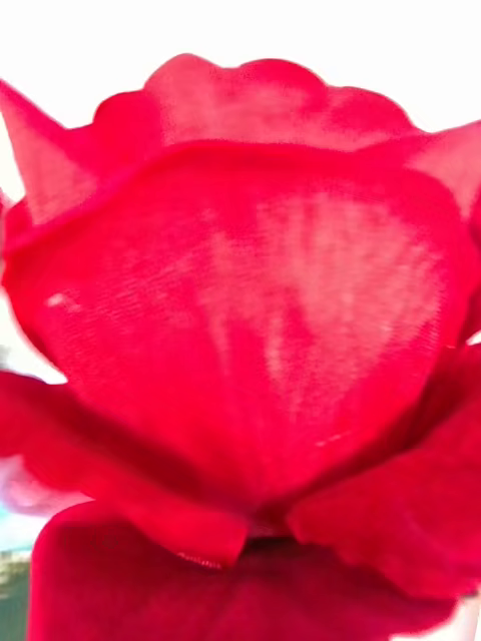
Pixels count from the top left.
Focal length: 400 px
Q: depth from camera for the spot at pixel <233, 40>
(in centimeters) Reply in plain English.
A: Along the camera's viewing axis, the spot at pixel <233, 40> is 16.3 centimeters out.
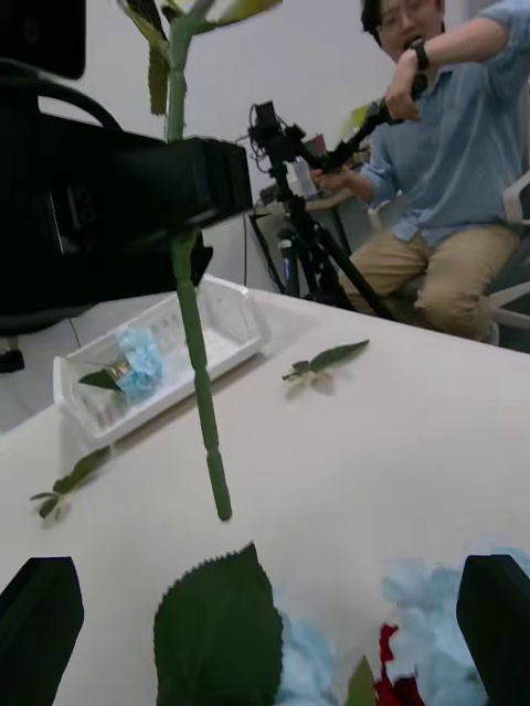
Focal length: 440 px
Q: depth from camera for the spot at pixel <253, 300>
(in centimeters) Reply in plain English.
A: Along the camera's viewing axis, the spot at pixel <253, 300> is 78.1 centimeters out.
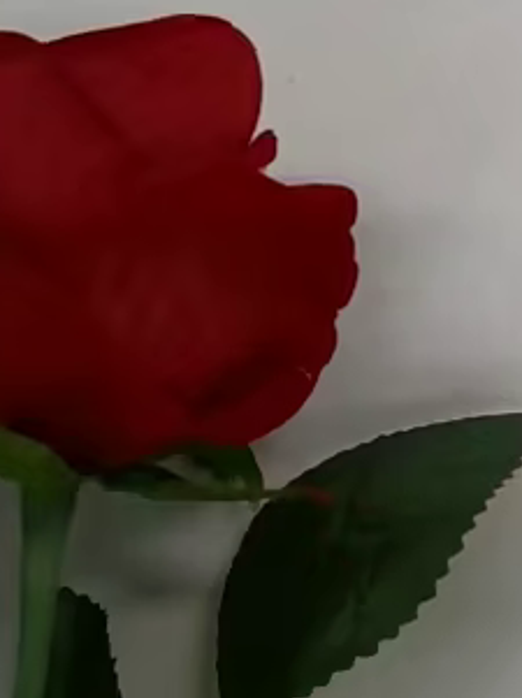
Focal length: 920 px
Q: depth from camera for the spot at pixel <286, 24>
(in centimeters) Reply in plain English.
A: Along the camera's viewing axis, the spot at pixel <286, 24> is 17.2 centimeters out.
